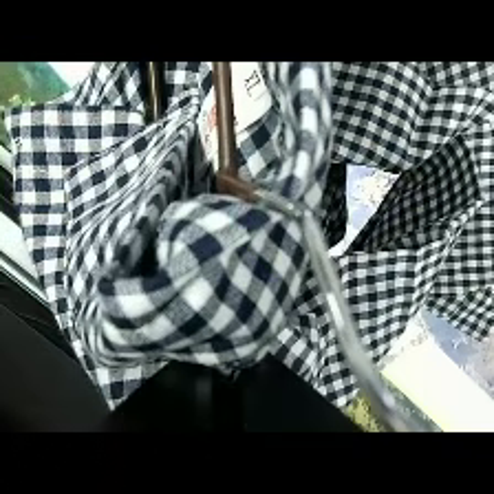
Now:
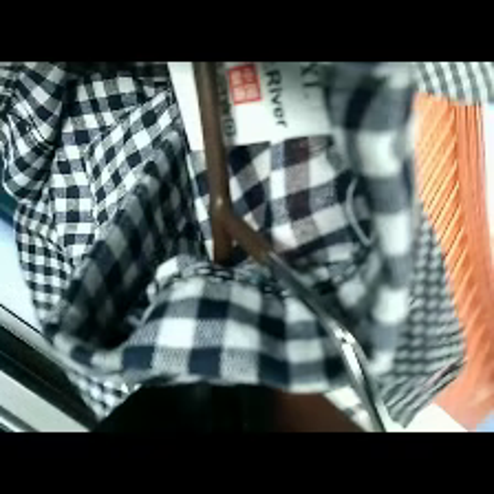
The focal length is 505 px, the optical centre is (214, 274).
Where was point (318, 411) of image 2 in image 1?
on the gripper
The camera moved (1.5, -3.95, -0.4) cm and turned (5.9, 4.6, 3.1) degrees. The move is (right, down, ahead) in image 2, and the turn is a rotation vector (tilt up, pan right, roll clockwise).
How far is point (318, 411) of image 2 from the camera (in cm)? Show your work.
Same point in image 1: it moves with the camera, so can't triangulate
Estimated depth ≈ 9.7 cm
